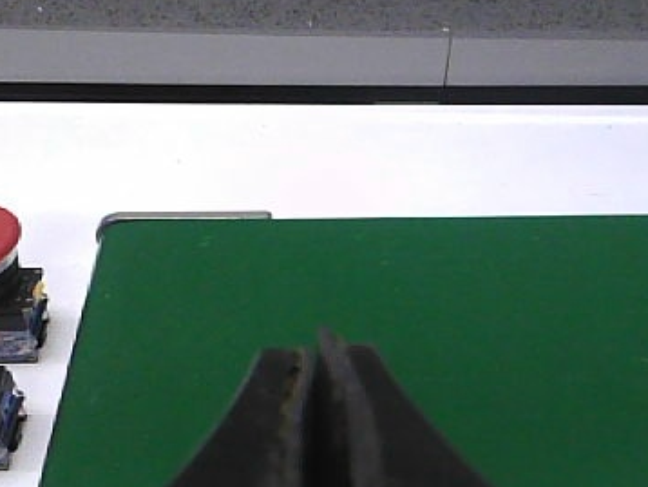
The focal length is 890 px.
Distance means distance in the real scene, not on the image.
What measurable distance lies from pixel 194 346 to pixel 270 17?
10.36 inches

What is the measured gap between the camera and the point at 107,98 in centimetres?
59.5

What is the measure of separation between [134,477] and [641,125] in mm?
407

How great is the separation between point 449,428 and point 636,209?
0.808 ft

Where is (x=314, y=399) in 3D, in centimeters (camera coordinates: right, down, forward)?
(-0.1, 2.0, 11.4)

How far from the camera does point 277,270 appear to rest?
1.257ft

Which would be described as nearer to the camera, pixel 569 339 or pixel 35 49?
pixel 569 339

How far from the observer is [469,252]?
392mm

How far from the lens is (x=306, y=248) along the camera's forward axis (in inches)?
15.47

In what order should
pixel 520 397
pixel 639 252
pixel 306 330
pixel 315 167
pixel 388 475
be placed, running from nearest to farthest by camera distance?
1. pixel 388 475
2. pixel 520 397
3. pixel 306 330
4. pixel 639 252
5. pixel 315 167

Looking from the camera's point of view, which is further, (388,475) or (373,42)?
(373,42)

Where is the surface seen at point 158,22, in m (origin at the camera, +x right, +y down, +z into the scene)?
(-0.104, -0.138, 0.548)

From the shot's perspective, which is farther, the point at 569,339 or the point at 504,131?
the point at 504,131

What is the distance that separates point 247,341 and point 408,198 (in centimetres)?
19.5

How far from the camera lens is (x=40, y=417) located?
41.0cm

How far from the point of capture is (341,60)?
1.876ft

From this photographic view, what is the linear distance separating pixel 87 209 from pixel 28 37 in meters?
0.132

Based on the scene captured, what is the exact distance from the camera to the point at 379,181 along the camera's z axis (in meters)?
0.531

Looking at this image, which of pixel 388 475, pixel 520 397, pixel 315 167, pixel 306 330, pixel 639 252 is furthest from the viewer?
pixel 315 167

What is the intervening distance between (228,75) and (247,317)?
26.2 centimetres

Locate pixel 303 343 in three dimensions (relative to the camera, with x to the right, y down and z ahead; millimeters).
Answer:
(-8, 39, 355)

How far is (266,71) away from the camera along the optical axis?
1.904ft

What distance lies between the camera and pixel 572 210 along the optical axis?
51.3cm
